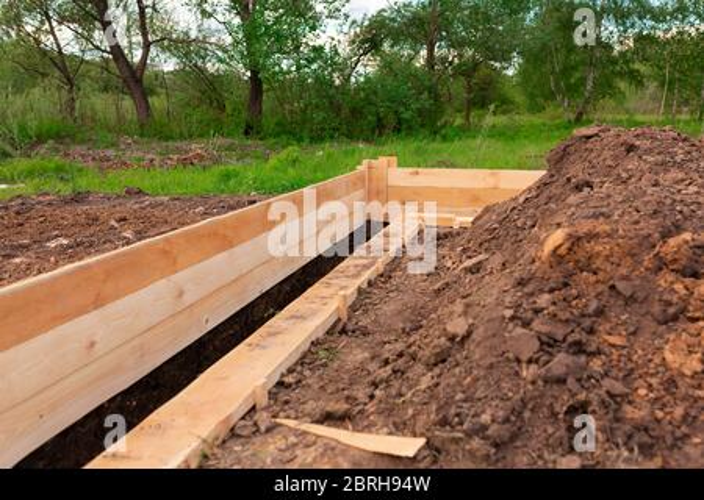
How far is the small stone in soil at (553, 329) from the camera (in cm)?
198.6
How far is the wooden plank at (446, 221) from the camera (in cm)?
455.1
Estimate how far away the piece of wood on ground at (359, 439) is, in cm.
173.4
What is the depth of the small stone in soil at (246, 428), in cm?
189.4
